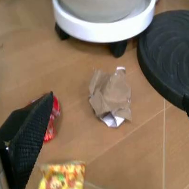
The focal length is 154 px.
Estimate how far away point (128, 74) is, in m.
0.509
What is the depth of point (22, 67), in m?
0.541
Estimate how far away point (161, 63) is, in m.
0.470
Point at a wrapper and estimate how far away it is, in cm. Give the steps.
Location: (60, 182)
Edges: (38, 184), (84, 179)
Size in pixels = sqrt((84 - 38)**2 + (184 - 179)**2) = 46 px
True size ~ 9.3 cm
Depth = focal length * true size / size in pixels = 154 * 9.3 / 46 = 31.1 cm
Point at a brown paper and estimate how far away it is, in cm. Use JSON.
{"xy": [111, 97], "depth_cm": 39.0}
